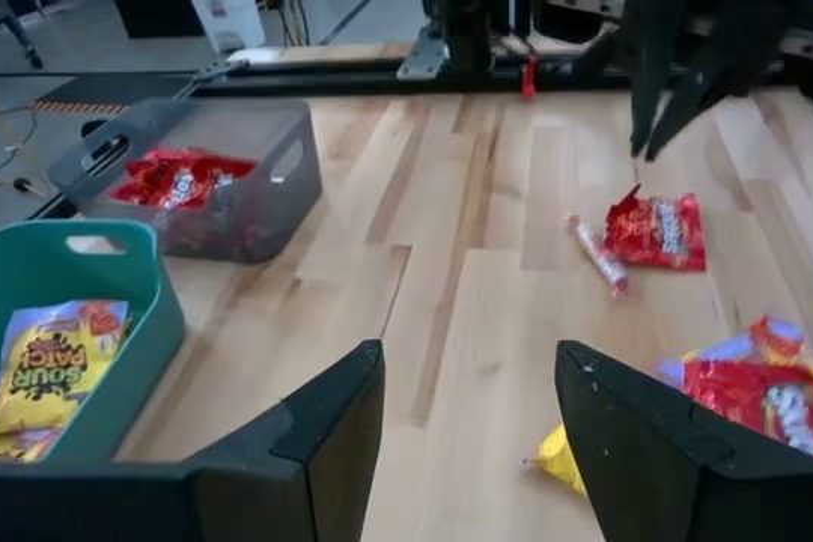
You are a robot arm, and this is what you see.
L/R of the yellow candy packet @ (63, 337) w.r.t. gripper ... left
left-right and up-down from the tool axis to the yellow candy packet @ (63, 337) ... 9.5 in left, 3.4 in down
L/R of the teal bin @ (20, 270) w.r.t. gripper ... left
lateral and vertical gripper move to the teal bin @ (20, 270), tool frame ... 11.8 in left, 2.3 in down
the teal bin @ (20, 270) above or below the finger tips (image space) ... above
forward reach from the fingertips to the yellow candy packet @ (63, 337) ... 7.0 in
